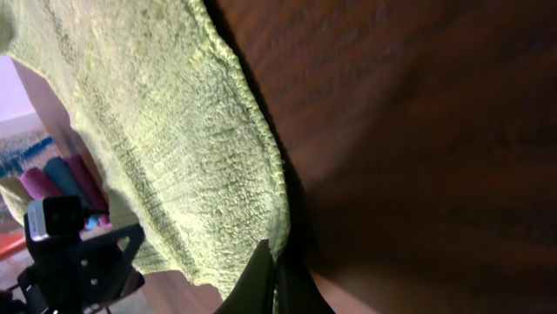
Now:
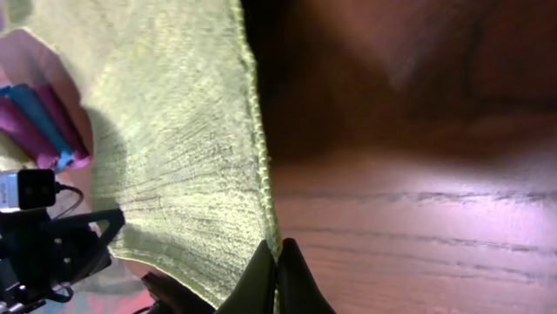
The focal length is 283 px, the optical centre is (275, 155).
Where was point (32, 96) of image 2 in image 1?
[64, 167]
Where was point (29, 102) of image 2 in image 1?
[60, 177]
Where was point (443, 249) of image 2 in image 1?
out of view
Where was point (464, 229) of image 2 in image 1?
out of view
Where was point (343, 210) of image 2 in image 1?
out of view
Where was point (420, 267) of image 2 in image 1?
out of view
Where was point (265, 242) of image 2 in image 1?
on the gripper
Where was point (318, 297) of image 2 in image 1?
on the gripper
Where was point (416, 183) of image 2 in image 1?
out of view
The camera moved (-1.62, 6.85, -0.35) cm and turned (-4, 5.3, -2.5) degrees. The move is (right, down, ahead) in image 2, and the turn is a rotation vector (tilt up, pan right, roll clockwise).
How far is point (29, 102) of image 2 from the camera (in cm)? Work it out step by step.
In image 1: (60, 177)
Lens distortion: small
With the camera's turn undone = (60, 177) rotated by (4, -5.3, 2.5) degrees = (16, 147)
Shift in y = 147 − 102 = 45 px
Pixels from centre = 147 − 155 = -8 px
Depth = (focal length × move down − pixels from centre × move ahead) / shift = (283 × 6.85 − (-8) × (-0.35)) / 45 = (1938.55 − 2.8) / 45 = 1935.75 / 45 = 43.0 cm
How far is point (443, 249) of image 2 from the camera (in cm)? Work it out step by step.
In image 1: out of view, so can't triangulate
Depth by eye ≈ 10.0 cm
